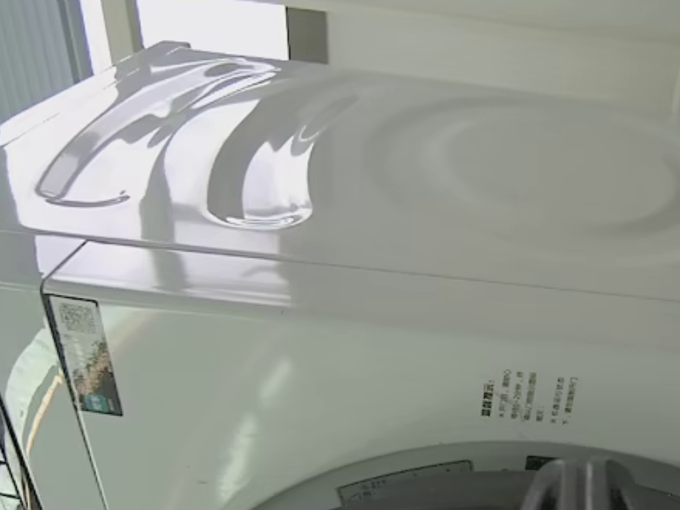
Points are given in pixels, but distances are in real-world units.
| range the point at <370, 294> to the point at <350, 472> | 9.7 centimeters. |
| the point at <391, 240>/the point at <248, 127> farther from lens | The point at <248, 127>. |
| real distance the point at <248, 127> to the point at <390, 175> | 12.9 centimeters. |
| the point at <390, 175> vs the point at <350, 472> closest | The point at <350, 472>. |
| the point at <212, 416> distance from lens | 42.6 centimeters. |
